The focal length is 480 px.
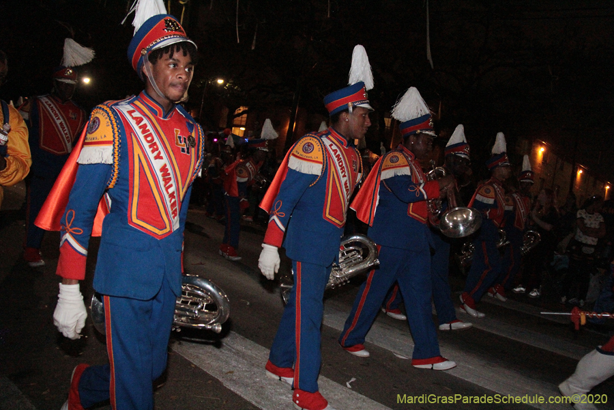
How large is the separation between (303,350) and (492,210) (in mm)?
5235

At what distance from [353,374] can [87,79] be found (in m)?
17.1

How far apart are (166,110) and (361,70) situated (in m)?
2.18

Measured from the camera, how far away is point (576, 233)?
32.1ft

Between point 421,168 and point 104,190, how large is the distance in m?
3.65

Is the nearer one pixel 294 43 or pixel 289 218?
pixel 289 218

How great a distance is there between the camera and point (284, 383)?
3930 millimetres

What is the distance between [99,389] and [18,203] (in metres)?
10.2

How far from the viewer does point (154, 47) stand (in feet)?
8.47

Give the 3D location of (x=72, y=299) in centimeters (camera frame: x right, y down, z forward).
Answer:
(-116, 47, 238)

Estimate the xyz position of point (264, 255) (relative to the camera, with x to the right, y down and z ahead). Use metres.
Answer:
(-0.32, 0.38, 3.59)

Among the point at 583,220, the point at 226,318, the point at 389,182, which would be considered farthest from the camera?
the point at 583,220

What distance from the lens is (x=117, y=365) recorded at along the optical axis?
238cm

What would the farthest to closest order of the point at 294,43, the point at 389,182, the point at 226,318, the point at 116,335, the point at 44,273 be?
1. the point at 294,43
2. the point at 44,273
3. the point at 389,182
4. the point at 226,318
5. the point at 116,335

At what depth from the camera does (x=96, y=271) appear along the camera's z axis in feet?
8.05

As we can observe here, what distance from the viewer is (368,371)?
4.55 metres

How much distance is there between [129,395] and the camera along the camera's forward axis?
2.39 meters

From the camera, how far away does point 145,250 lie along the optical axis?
2422 millimetres

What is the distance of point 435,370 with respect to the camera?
4777 millimetres

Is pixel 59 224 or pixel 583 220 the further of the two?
pixel 583 220

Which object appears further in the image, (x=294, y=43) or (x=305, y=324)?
(x=294, y=43)

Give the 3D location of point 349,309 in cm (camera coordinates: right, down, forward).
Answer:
(60, 145, 671)

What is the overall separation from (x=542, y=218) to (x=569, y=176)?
43142mm
